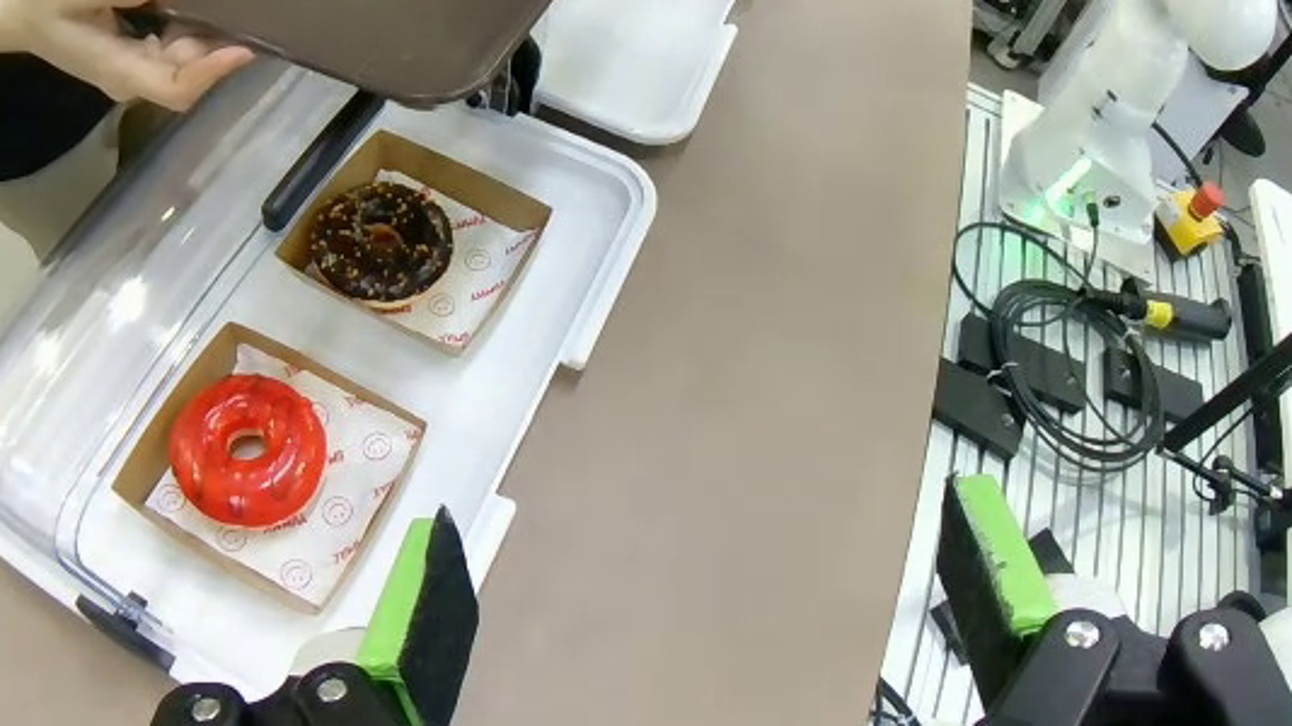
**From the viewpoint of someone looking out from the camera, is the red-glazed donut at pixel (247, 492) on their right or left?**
Left

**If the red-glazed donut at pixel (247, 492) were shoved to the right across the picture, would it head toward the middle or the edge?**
The middle

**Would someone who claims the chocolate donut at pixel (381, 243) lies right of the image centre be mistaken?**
Yes

